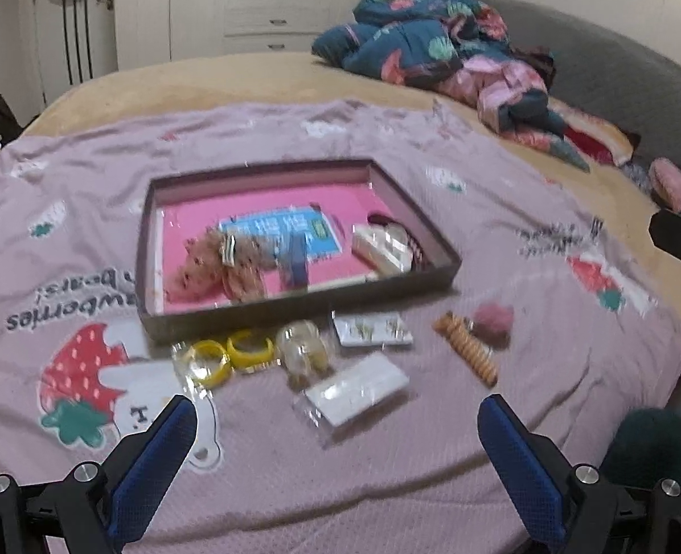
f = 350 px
the point at (144, 51) z-depth:
72 inches
camera-nearest of the point at (94, 325) and the point at (405, 252):
the point at (94, 325)
the point at (233, 184)/the point at (94, 276) closer to camera:
the point at (94, 276)
farther one between the point at (262, 8) and the point at (620, 168):
the point at (262, 8)
